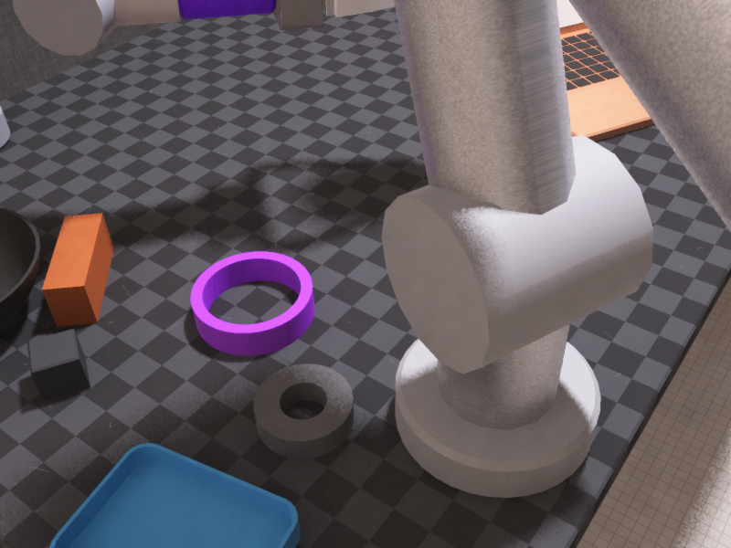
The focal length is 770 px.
- How far is the block near (58, 364) from where the picture was taken? Use mm. No need to be exact.
- about 533 millimetres
- How far is point (360, 153) from where the picture was taken? Use mm. No need to be exact.
- about 783 millimetres
- How far is point (395, 348) from where the picture was taken? Use mm. No need to be exact.
- about 578 millimetres
- How far is point (414, 291) from where the picture was taken? Use mm. No need to be exact.
- about 433 millimetres
- How far is point (48, 191) from where the picture was taken? Use mm. No need to be exact.
- about 750 millimetres
- How far is point (437, 353) from where the picture was taken? Use mm. No need to be exact.
- about 436 millimetres
- When you look at this photo, can you tell me which of the two, point (301, 317) or point (487, 495), is positioned farther away from the camera that took it?
- point (301, 317)
